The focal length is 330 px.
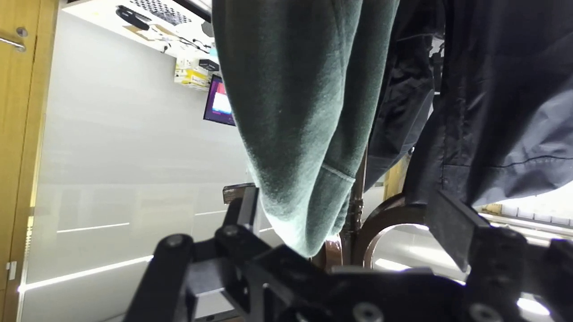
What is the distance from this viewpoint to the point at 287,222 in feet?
0.620

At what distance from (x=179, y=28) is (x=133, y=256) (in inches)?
54.13

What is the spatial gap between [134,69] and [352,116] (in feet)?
6.582

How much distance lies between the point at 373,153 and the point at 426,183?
11.7 cm

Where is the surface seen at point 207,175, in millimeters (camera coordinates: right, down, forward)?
(-582, 98, 2408)

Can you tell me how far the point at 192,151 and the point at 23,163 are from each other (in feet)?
3.107

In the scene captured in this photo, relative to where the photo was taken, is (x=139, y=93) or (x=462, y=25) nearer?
(x=462, y=25)

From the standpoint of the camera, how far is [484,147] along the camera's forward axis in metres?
0.353

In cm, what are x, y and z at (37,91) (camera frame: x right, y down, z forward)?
(-115.9, -32.9, 152.6)

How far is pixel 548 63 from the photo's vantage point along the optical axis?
31.2 centimetres

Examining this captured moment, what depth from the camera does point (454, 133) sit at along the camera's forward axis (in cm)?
35.4

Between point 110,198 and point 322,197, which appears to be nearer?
point 322,197

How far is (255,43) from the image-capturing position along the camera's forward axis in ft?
0.531

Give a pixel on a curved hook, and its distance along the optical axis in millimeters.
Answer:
(393, 212), 349 millimeters

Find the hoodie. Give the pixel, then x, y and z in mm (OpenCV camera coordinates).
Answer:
(296, 112), at (5, -26, 165)

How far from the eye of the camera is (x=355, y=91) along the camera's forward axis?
21.0 cm

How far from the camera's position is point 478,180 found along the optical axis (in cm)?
35.9

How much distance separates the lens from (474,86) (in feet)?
1.117

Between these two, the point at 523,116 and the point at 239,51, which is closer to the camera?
the point at 239,51
